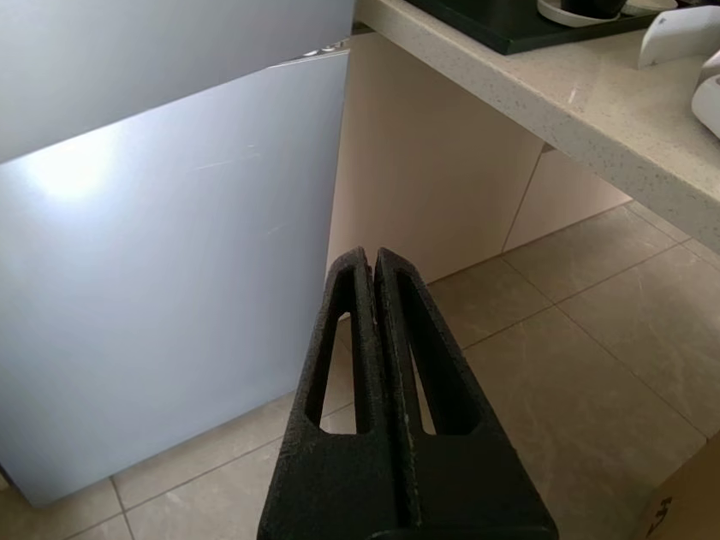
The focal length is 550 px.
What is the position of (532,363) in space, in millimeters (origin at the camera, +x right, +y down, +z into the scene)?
(441, 243, 1464)

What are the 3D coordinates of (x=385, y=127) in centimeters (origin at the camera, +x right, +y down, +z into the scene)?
(4.3, -26.0, 102.4)

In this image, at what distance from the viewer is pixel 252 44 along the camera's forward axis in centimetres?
67.2

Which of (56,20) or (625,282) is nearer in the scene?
(56,20)

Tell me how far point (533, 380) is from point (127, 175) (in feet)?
3.648

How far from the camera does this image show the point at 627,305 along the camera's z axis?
1.674 m

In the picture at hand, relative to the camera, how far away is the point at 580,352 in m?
1.514

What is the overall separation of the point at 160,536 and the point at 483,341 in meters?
0.905

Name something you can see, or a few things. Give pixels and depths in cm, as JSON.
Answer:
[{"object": "bottom fridge panel", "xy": [99, 282], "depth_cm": 75.6}]

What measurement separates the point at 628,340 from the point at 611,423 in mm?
299

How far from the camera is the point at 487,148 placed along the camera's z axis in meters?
1.248

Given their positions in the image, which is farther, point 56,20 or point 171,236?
point 171,236

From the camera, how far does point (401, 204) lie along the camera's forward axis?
1191 millimetres

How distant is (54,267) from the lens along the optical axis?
27.46 inches

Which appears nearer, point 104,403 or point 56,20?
point 56,20

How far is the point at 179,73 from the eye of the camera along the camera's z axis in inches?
25.30

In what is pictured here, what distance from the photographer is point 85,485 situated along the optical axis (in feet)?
3.397

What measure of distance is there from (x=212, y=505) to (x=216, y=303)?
456mm
